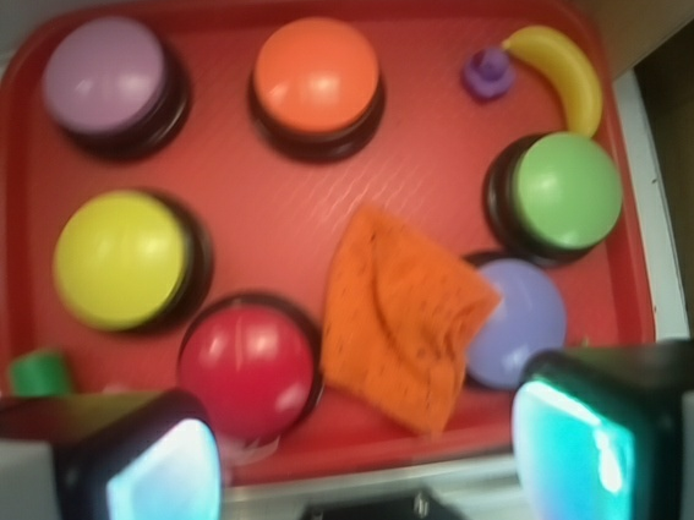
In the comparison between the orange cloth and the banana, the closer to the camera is the orange cloth.
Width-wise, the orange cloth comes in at 9 cm.
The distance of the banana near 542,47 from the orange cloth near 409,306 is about 20 cm.
